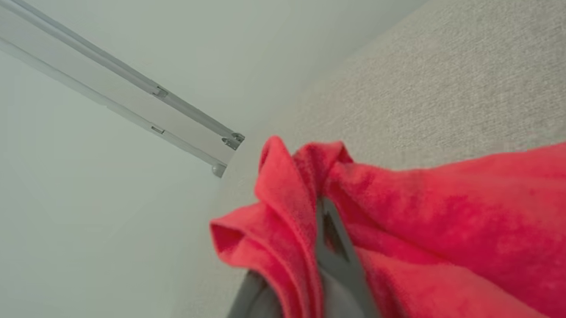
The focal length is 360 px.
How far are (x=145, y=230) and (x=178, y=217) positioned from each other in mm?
92

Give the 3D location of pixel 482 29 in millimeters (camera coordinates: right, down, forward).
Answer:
(150, -98, 270)

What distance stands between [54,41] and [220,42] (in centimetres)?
42.4

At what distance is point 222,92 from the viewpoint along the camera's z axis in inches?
37.43

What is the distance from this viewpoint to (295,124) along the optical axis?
0.47 meters

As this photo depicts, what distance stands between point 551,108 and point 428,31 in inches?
6.65

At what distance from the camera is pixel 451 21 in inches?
12.27

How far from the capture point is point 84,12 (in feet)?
2.66

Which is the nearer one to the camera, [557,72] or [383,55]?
[557,72]

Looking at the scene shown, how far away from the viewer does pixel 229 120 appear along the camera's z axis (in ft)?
3.52

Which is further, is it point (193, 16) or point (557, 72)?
point (193, 16)

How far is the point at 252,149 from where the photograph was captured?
57.0cm

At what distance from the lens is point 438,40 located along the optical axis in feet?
1.02

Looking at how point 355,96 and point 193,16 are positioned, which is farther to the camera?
point 193,16

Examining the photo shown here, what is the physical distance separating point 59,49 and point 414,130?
947 millimetres

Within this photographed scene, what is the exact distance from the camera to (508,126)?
205mm

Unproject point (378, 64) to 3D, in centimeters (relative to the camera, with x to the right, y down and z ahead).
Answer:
(9.8, -9.8, 37.6)
